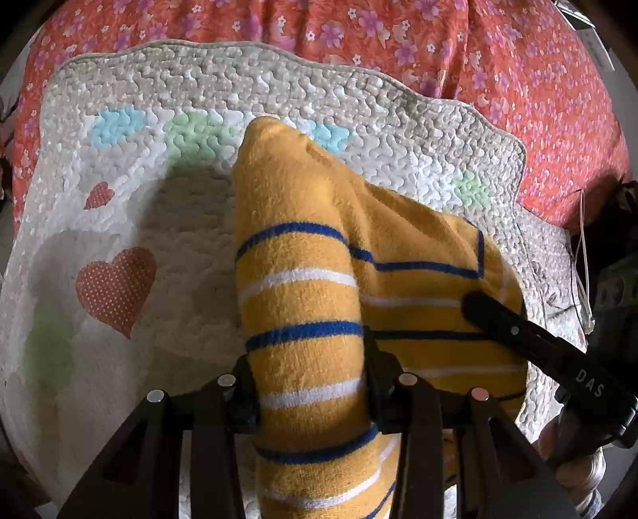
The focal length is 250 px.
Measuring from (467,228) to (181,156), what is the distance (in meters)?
0.305

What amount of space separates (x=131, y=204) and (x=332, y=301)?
25.9 centimetres

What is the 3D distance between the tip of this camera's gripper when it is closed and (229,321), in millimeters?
91

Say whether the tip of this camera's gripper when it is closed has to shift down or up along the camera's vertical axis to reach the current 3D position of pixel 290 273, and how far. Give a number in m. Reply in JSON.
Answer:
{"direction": "up", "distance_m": 0.033}

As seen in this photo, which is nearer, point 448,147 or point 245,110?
point 245,110

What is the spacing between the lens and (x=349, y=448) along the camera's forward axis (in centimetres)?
7.2

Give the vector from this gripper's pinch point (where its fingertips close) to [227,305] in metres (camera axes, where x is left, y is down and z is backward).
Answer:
(0.076, -0.004, -0.063)

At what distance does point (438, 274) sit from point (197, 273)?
0.192m

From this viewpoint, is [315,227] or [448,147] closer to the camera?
[315,227]

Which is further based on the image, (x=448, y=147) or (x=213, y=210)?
(x=448, y=147)

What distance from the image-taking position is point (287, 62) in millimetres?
212

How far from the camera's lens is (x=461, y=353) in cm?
12.2

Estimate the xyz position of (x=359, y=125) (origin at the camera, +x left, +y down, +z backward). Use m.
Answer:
(-0.053, -0.188, -0.281)

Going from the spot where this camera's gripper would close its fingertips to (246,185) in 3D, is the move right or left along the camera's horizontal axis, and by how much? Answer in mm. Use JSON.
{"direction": "left", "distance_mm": 35}

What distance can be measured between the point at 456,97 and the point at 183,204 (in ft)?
1.253

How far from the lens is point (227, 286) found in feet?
0.662

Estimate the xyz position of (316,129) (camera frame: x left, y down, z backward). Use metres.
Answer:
(0.003, -0.173, -0.272)

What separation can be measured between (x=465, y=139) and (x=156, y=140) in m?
0.432

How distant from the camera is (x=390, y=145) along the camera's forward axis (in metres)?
0.300

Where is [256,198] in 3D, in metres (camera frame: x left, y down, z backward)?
(0.029, -0.032, -0.106)

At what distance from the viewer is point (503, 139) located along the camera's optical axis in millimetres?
276

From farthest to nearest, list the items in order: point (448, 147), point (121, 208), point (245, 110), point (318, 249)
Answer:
point (448, 147), point (245, 110), point (121, 208), point (318, 249)

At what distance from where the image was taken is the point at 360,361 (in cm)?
8.9

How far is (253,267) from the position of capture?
3.69 inches

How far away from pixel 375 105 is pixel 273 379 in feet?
1.070

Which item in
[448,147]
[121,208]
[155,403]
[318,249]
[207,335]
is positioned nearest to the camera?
[155,403]

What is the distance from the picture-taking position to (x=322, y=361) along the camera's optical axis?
0.079 metres
